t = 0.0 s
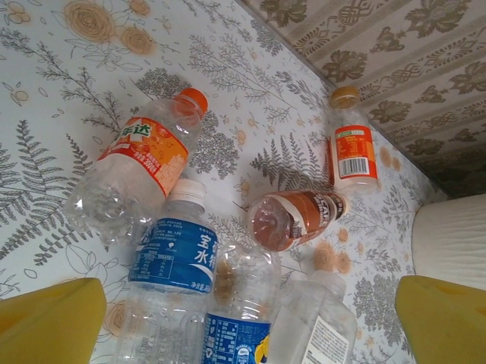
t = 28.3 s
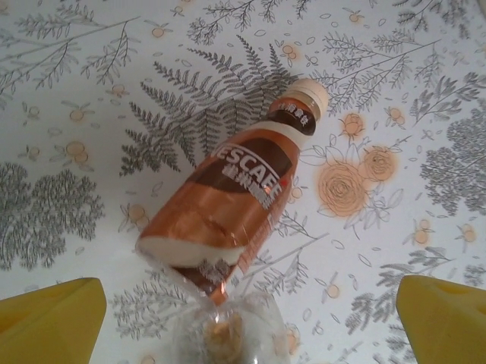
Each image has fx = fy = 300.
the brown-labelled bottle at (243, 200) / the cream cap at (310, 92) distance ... 10.1 centimeters
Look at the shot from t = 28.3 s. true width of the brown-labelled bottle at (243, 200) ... 5.1 centimeters
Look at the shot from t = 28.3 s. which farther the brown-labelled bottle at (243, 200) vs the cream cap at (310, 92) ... the cream cap
